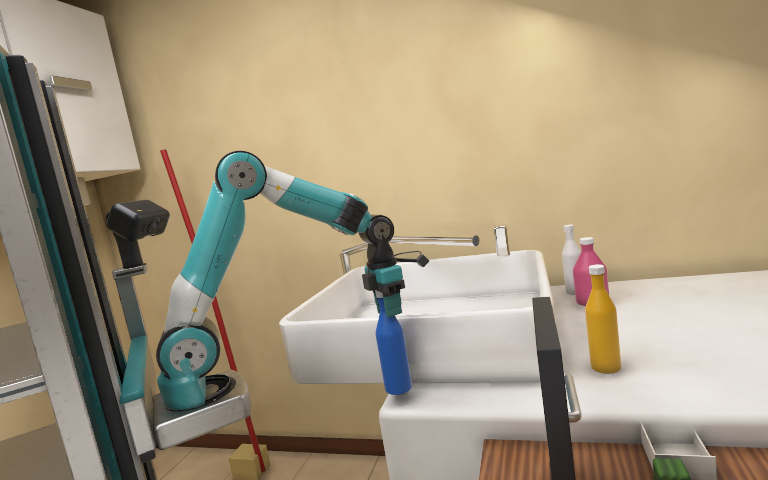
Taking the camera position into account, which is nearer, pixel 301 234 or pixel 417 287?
pixel 417 287

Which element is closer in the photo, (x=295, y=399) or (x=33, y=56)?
(x=33, y=56)

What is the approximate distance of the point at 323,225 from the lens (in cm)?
207.0

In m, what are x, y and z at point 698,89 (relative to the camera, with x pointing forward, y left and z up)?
(1.546, -1.110, 0.531)

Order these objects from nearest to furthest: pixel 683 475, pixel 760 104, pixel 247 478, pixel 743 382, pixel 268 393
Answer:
pixel 683 475 → pixel 743 382 → pixel 760 104 → pixel 247 478 → pixel 268 393

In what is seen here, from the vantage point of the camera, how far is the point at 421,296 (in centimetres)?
174.7

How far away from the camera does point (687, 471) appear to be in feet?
2.314

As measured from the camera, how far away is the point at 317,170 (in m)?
2.026

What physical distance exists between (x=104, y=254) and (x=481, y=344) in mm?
2275

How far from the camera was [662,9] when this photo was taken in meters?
1.533

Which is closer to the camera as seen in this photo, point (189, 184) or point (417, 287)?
point (417, 287)

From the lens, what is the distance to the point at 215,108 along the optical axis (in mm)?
2120

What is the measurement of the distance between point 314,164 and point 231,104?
0.508 m

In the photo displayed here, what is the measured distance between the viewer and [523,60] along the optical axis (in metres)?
1.690

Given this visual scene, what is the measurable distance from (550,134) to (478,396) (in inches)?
44.52

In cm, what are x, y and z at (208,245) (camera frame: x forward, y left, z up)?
(83.0, 33.3, -1.0)

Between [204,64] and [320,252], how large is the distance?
1055mm

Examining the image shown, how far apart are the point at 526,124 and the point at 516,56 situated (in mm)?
261

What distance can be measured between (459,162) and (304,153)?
0.716m

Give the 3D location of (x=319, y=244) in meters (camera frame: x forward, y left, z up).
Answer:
(2.094, 0.308, -0.022)

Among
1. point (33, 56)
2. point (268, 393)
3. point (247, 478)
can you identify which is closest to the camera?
point (33, 56)

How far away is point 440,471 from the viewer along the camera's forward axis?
39.16 inches

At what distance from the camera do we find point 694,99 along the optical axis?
1.555m
